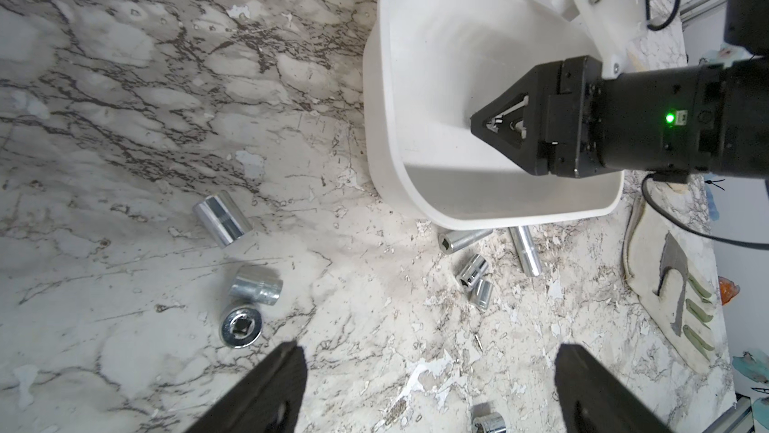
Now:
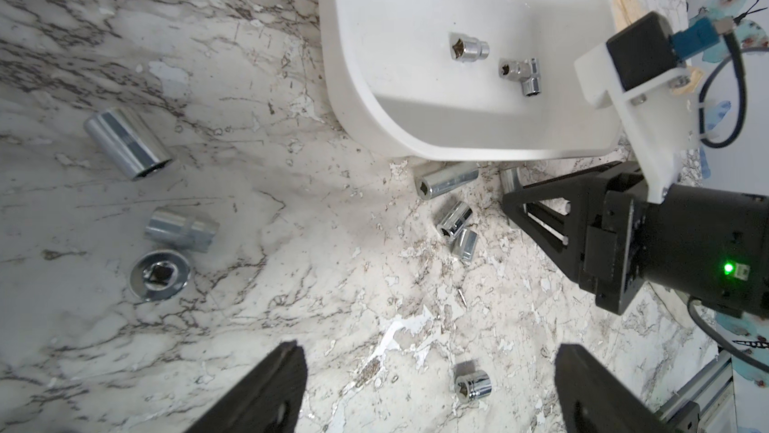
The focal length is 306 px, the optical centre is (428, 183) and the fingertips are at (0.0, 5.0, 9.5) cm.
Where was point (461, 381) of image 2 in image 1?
[478, 422]
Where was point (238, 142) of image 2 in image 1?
[297, 211]
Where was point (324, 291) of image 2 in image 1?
[360, 337]
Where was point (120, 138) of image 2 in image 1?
[217, 216]
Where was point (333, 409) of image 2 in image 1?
out of view
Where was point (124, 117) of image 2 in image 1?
[222, 200]
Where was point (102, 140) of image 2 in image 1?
[206, 219]
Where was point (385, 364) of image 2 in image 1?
[410, 403]
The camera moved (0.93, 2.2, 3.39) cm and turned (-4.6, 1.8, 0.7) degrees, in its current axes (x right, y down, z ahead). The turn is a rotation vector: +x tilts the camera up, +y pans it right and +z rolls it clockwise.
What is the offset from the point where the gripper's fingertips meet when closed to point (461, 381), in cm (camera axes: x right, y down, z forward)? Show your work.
Match in image 1: (478, 422)
Lens distortion: small
Without the rotation = (478, 422) rotated by (4.6, -1.8, -0.7) degrees = (468, 383)
Parallax in x = 468 - 461 = 7 px, too small to triangulate
Depth ≈ 21.8 cm
Right of the camera ≈ 2.4 cm
Down from the camera ≈ 13.1 cm
From the fingertips = (right, down, depth) - fingertips = (2.4, 13.1, 21.8) - (0.0, 5.0, 9.5) = (2.4, 8.1, 12.3) cm
Between the fingers? no
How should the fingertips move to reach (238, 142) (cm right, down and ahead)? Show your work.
Match in image 1: (297, 211)
Lens distortion: small
Without the rotation = (297, 211) rotated by (4.6, -1.8, -0.7) degrees = (286, 188)
Parallax in x = 286 - 238 = 48 px
Pixels from centre = 286 - 428 = -142 px
Depth = (focal length × move right - pixels from centre × move ahead) / parallax = (306 × 0.93 - (-142) × 3.39) / 48 = (284.58 - (-481.38)) / 48 = 765.96 / 48 = 16.0 cm
Right of the camera = (x - centre x) × depth / focal length = (238 - 428) × 16.0 / 306 = -9.9 cm
Down from the camera = (y - centre y) × depth / focal length = (142 - 183) × 16.0 / 306 = -2.1 cm
From the fingertips = (right, down, depth) - fingertips = (-9.9, -2.1, 16.0) - (0.0, 5.0, 9.5) = (-9.9, -7.1, 6.5) cm
Between the fingers? no
